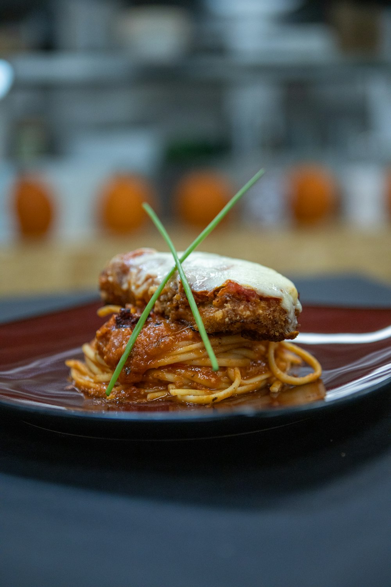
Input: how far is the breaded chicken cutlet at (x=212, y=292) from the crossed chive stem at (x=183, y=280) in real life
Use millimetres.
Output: 20 mm
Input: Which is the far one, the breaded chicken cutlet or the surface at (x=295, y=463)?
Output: the breaded chicken cutlet
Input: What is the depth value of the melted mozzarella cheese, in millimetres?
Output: 544 mm
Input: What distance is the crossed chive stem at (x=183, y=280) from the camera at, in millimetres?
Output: 524 mm
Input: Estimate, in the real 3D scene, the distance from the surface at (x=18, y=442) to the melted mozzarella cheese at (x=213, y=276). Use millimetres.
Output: 135 mm
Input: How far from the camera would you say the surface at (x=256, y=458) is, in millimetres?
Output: 468 mm
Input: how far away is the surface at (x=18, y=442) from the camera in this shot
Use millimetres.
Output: 489 mm
